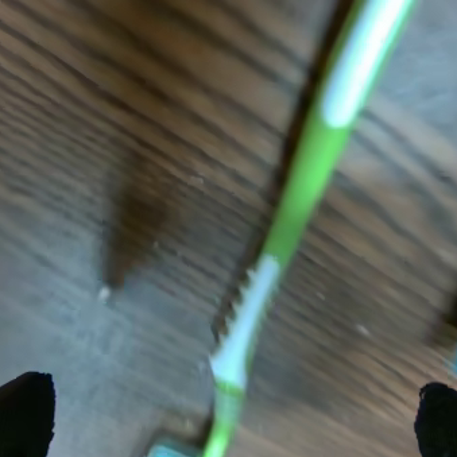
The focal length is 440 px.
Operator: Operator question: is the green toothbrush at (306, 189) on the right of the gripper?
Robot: yes
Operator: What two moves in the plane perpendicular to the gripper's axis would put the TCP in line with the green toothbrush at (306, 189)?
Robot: 0.6 in to the right, 1.6 in up
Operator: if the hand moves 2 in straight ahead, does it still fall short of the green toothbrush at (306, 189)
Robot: no
